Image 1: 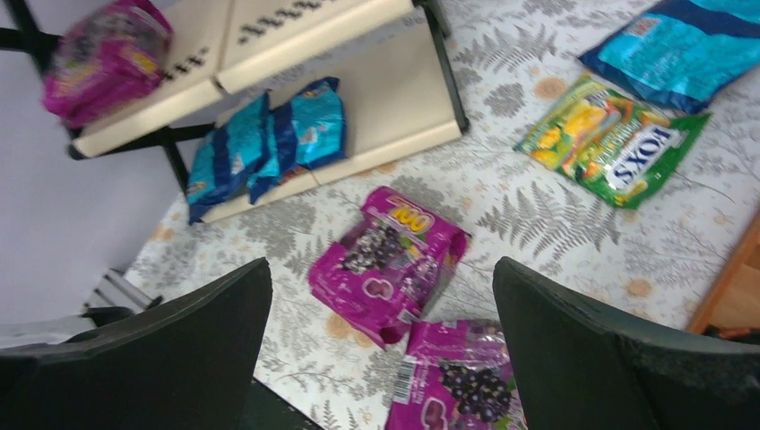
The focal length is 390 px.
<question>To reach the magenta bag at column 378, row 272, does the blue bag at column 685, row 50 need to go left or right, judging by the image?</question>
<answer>Left</answer>
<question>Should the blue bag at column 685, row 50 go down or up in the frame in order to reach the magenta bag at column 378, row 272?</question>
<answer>Down</answer>
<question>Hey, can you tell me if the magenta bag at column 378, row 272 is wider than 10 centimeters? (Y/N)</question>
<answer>Y</answer>
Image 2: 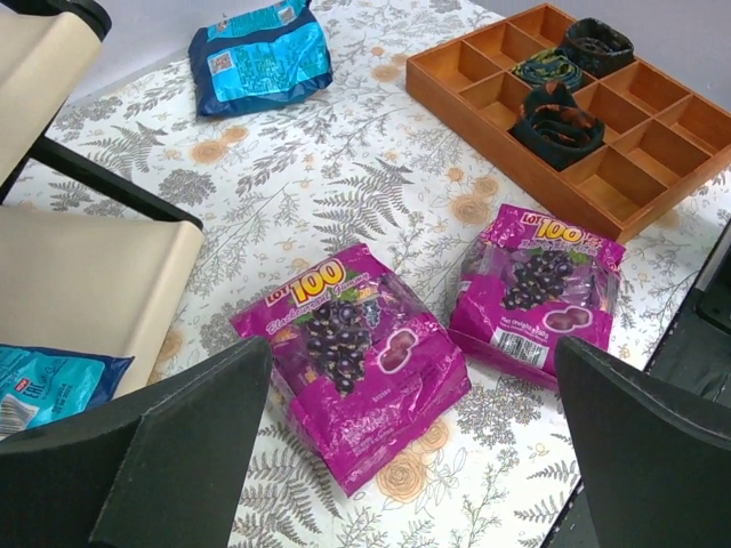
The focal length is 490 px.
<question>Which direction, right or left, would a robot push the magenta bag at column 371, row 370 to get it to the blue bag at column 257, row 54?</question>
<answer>Left</answer>
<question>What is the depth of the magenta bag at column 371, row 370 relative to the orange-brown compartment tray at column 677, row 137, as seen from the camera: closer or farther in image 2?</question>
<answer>Closer</answer>
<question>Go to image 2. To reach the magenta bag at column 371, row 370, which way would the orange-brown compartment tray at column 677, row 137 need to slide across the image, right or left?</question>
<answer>Left</answer>
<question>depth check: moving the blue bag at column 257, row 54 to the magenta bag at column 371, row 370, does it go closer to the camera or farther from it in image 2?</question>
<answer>Closer</answer>
